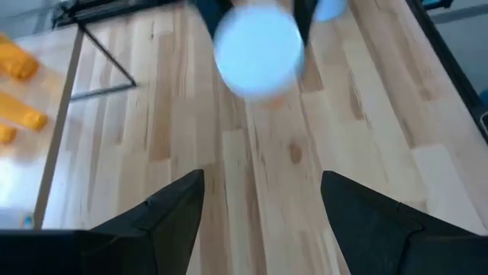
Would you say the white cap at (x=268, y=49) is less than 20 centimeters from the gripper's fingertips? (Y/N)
Y
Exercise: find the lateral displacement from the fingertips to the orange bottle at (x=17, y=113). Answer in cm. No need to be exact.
Around 26 centimeters to the left.
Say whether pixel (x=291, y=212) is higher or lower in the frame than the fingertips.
Pixel (x=291, y=212) is lower in the frame.
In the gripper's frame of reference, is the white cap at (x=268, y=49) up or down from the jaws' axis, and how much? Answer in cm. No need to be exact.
Move the gripper 6 centimeters up.
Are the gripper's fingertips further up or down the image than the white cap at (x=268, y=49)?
In the image, the gripper's fingertips appear further down.
